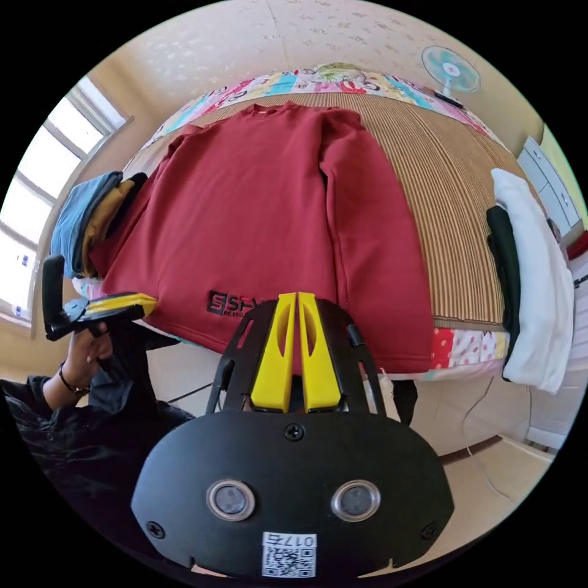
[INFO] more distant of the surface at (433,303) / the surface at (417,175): the surface at (417,175)
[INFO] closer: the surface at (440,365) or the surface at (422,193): the surface at (440,365)
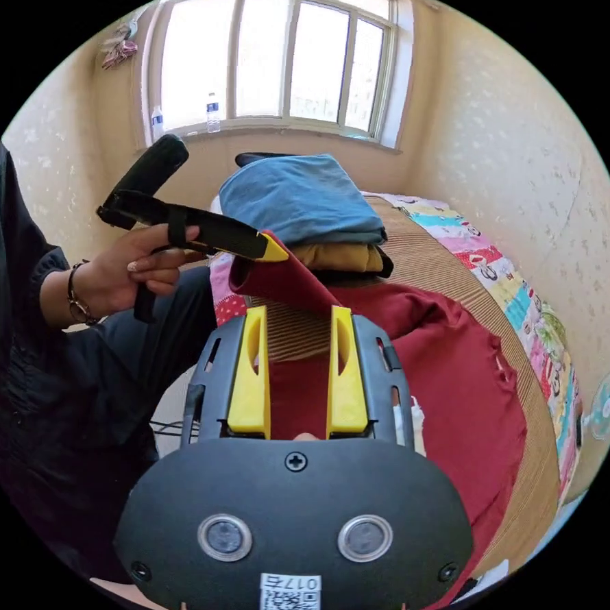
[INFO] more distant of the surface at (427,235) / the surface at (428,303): the surface at (427,235)
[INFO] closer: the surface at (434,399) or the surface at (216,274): the surface at (434,399)
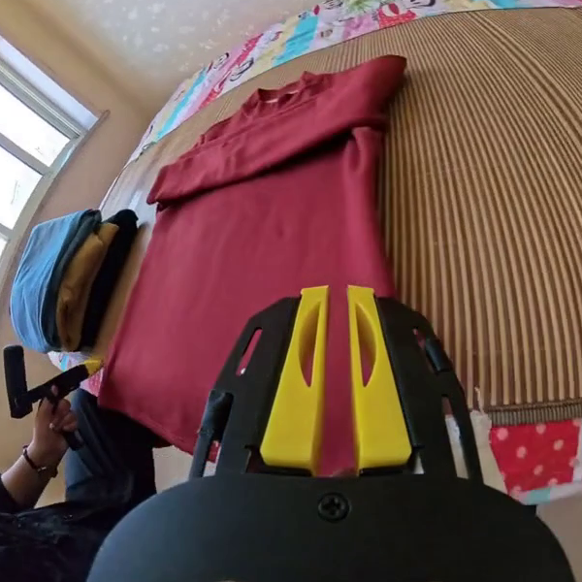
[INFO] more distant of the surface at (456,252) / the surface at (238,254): the surface at (238,254)
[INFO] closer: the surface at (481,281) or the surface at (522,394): the surface at (522,394)
